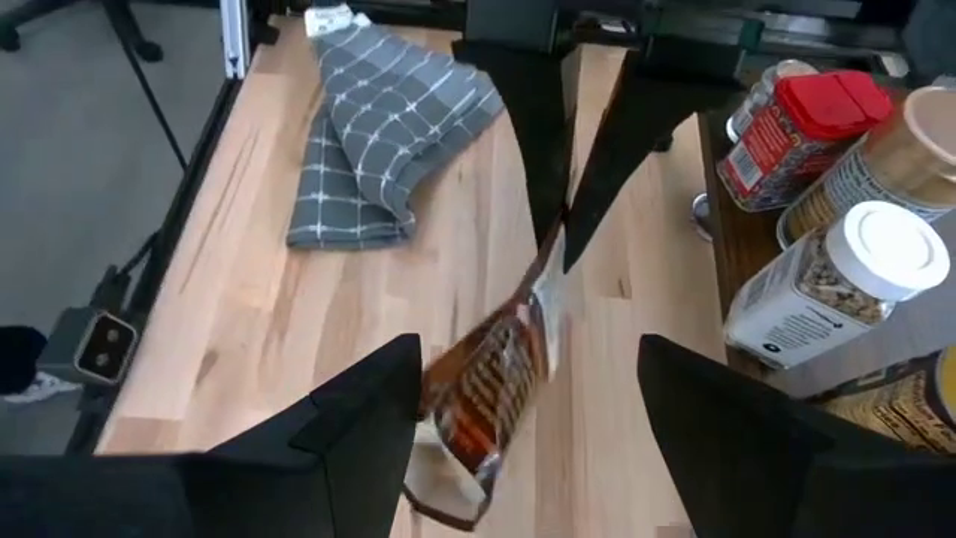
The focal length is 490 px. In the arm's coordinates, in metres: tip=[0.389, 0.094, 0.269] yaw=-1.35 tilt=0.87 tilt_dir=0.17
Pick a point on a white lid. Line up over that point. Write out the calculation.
White lid: at (882, 247)
Where the gripper would land: (528, 363)
Gap right in the picture: about 0.165 m
Gap up in the picture: about 0.074 m
Picture right, in the arm's axes = (cos(yaw), sin(yaw)) = (cos(-1.35), sin(-1.35)) = (0.219, -0.976)
Picture up, in the arm's axes = (-sin(yaw), cos(yaw)) = (0.976, 0.219)
Move = gap right * picture right + gap up * picture up = 0.165 * (0.219, -0.976) + 0.074 * (0.976, 0.219) = (0.108, -0.145) m
Goal = tip + move = (0.389, 0.094) + (0.108, -0.145) = (0.497, -0.051) m
Length of the move = sqrt(0.108^2 + (-0.145)^2) = 0.181 m
Already lined up (within 0.02 m)? 0.181 >= 0.02, so no
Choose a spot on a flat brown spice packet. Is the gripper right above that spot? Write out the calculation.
Flat brown spice packet: at (486, 380)
Where the gripper would land: (528, 363)
Gap right in the picture: about -0.011 m
Gap up in the picture: about -0.006 m
Picture right, in the arm's axes = (cos(yaw), sin(yaw)) = (cos(-1.35), sin(-1.35)) = (0.219, -0.976)
Picture up, in the arm's axes = (-sin(yaw), cos(yaw)) = (0.976, 0.219)
Move = gap right * picture right + gap up * picture up = -0.011 * (0.219, -0.976) + (-0.006) * (0.976, 0.219) = (-0.008, 0.009) m
Goal = tip + move = (0.389, 0.094) + (-0.008, 0.009) = (0.381, 0.103) m
Length of the move = sqrt((-0.008)^2 + 0.009^2) = 0.012 m
Lined up (within 0.02 m)? 0.012 < 0.02, so yes
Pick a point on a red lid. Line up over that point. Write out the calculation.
Red lid: at (814, 111)
Where the gripper would land: (528, 363)
Gap right in the picture: about 0.186 m
Gap up in the picture: about 0.181 m
Picture right, in the arm's axes = (cos(yaw), sin(yaw)) = (cos(-1.35), sin(-1.35)) = (0.219, -0.976)
Picture up, in the arm's axes = (-sin(yaw), cos(yaw)) = (0.976, 0.219)
Move = gap right * picture right + gap up * picture up = 0.186 * (0.219, -0.976) + 0.181 * (0.976, 0.219) = (0.217, -0.142) m
Goal = tip + move = (0.389, 0.094) + (0.217, -0.142) = (0.606, -0.048) m
Length of the move = sqrt(0.217^2 + (-0.142)^2) = 0.259 m
Already lined up (within 0.02 m)? 0.259 >= 0.02, so no
